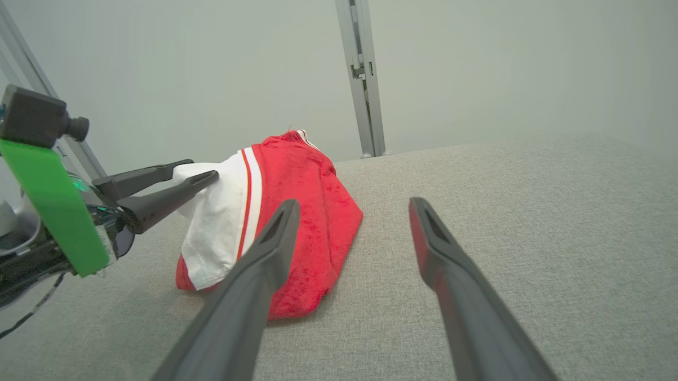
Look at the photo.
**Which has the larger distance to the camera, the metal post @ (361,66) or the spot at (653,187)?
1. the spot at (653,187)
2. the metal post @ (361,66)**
2

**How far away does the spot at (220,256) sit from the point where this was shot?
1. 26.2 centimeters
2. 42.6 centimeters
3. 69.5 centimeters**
1

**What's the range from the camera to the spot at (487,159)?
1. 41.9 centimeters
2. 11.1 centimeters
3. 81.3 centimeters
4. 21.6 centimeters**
1

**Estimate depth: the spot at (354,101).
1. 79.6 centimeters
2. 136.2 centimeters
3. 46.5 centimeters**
1

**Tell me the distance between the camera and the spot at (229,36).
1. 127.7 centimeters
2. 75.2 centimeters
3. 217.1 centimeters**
2

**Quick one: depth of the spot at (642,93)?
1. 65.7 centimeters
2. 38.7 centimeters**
1

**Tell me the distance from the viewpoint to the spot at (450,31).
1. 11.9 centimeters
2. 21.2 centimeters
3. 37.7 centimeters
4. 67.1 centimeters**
4

